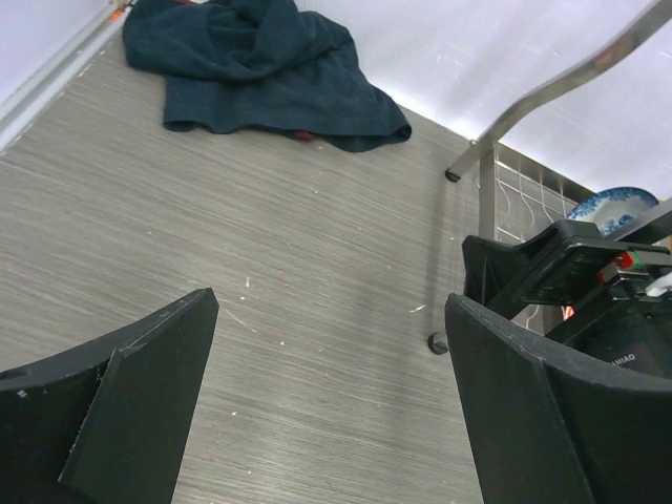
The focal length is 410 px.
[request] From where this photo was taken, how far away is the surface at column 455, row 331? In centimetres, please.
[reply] Approximately 13.8 centimetres.
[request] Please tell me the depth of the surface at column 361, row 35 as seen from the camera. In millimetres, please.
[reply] Somewhere near 575 millimetres.
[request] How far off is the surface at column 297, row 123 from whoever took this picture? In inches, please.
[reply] Around 19.2 inches.
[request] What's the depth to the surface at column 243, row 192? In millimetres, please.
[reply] 441 millimetres, roughly.
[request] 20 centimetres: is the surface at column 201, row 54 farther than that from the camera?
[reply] Yes
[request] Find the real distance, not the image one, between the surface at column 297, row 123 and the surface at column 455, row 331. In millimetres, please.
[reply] 404 millimetres or so.
